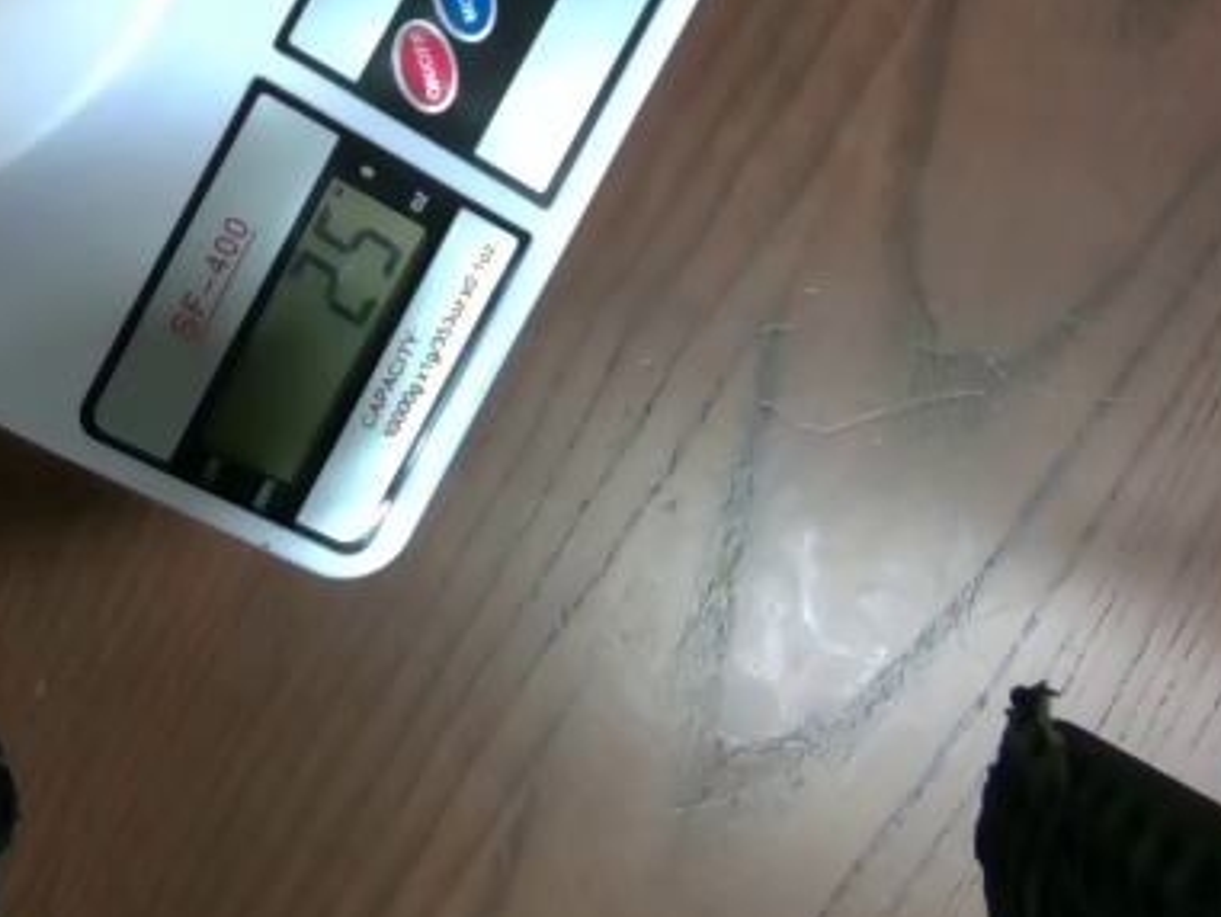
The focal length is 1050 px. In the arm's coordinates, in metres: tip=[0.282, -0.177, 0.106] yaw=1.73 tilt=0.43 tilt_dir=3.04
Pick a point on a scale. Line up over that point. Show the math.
Scale: at (222, 296)
Going straight down, the gripper lands at: (433, 553)
Offset right in the picture ≈ -0.038 m
Offset up in the picture ≈ 0.050 m
Picture right, in the arm's axes = (cos(yaw), sin(yaw)) = (cos(1.73), sin(1.73)) = (-0.159, 0.987)
Picture up, in the arm's axes = (-sin(yaw), cos(yaw)) = (-0.987, -0.159)
Move = offset right × picture right + offset up × picture up = -0.038 × (-0.159, 0.987) + 0.050 × (-0.987, -0.159) = (-0.043, -0.045) m
Target = tip + move = (0.282, -0.177) + (-0.043, -0.045) = (0.239, -0.222) m
Distance to move = √((-0.043)² + (-0.045)²) = 0.062 m
Lined up already (within 0.02 m)? 0.062 ≥ 0.02, so no
